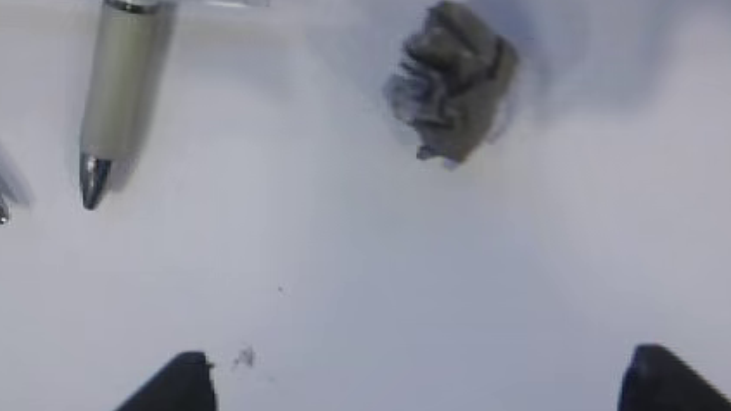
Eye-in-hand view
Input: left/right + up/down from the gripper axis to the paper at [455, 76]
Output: Right by 1.0 cm / up by 2.5 cm.
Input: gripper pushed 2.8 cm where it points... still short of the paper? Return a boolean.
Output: True
